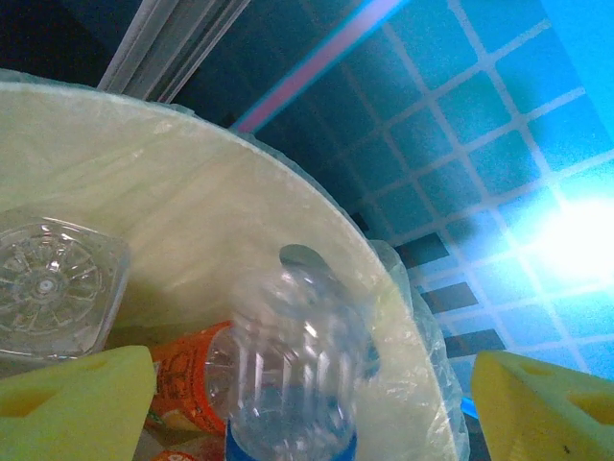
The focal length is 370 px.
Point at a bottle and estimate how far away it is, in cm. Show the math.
Position in the image: (195, 365)
Edge pixels: (185, 429), (195, 333)
Apparent size = sqrt((195 - 185)^2 + (429 - 333)^2) = 97 px
True size: about 5.2 cm
Distance = focal length * true size / apparent size = 370 * 5.2 / 97 = 19.8 cm
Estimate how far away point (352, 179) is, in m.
0.273
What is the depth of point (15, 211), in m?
0.150
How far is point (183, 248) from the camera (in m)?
0.221
